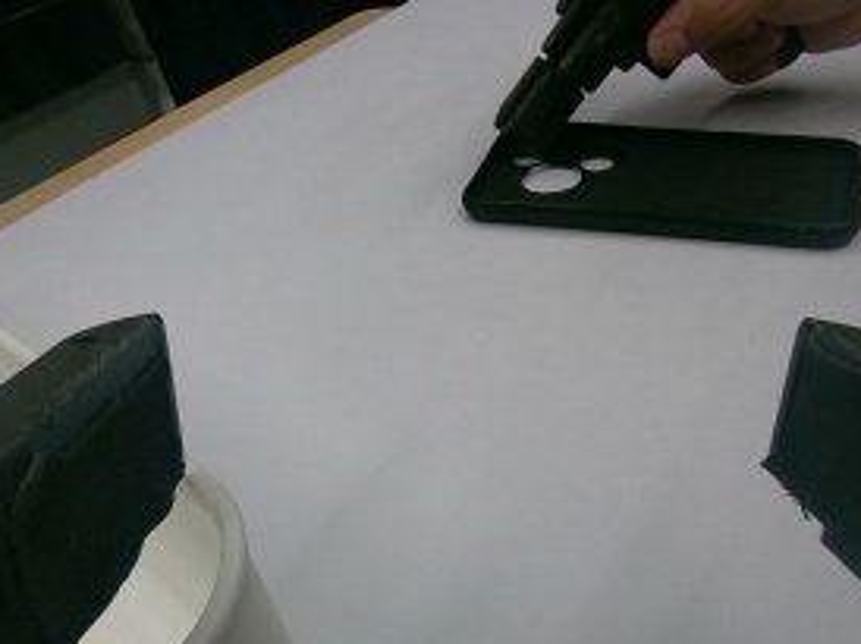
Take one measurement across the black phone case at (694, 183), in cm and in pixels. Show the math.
Real size ≈ 17.1 cm
Opposite edges: (481, 167), (860, 196)
Size in pixels = √((860 - 481)² + (196 - 167)²) = 380 px
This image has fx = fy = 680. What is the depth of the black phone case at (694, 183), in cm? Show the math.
Distance from the camera = focal length · real size / size in pixels = 680 · 17.1 / 380 = 30.6 cm
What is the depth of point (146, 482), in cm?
8.6
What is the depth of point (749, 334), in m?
0.24
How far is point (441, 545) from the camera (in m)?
0.20
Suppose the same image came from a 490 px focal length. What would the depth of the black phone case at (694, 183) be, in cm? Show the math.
Distance from the camera = focal length · real size / size in pixels = 490 · 17.1 / 380 = 22.1 cm
